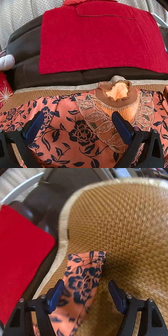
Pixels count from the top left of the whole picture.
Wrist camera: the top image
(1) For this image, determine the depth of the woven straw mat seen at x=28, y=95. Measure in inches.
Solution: Maybe 11.6 inches.
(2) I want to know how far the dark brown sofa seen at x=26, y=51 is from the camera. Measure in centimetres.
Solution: Looks like 37.2 centimetres.
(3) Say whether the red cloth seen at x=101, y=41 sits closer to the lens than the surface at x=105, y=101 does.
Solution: No.
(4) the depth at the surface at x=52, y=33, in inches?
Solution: It's 12.8 inches away.
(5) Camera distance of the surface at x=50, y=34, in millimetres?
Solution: The surface at x=50, y=34 sits about 325 millimetres away.
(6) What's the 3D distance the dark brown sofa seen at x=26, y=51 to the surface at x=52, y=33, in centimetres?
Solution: I get 21.0 centimetres.
